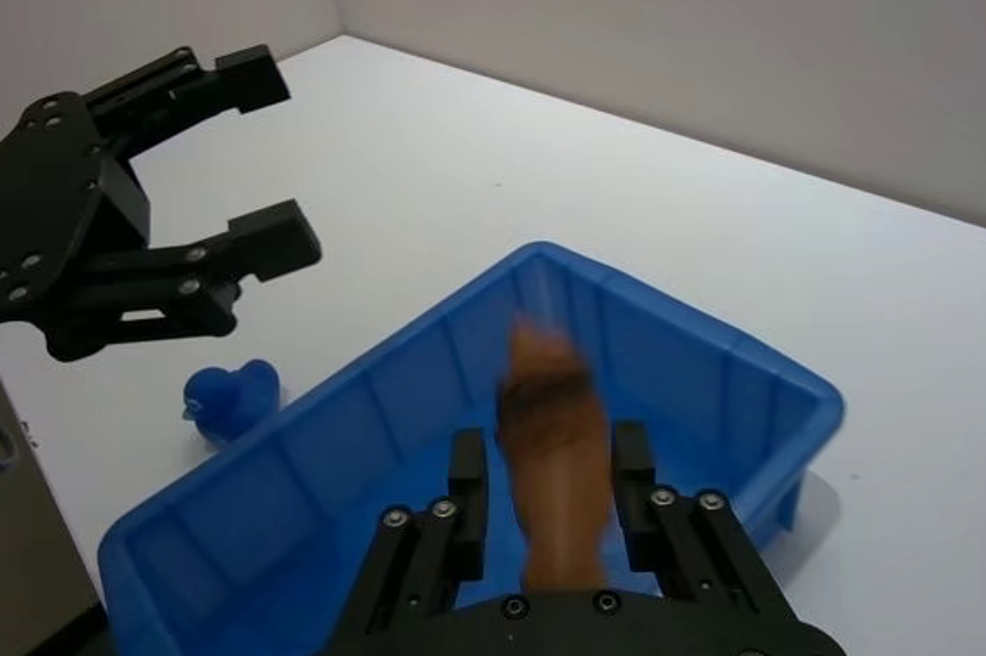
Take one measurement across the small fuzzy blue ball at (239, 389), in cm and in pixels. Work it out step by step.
Real span ≈ 4.9 cm
Edge pixels: (193, 421), (272, 368)
Span in the image = √((272 - 193)² + (421 - 368)²) = 95 px
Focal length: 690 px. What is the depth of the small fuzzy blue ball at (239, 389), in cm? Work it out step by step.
Distance from the camera = focal length × real span / span in the image = 690 × 4.9 / 95 = 35.6 cm
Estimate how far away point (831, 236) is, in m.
0.446
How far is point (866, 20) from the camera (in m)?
0.423
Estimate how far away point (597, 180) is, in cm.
53.9
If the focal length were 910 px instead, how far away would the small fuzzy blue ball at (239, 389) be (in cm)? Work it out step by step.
Distance from the camera = focal length × real span / span in the image = 910 × 4.9 / 95 = 46.9 cm
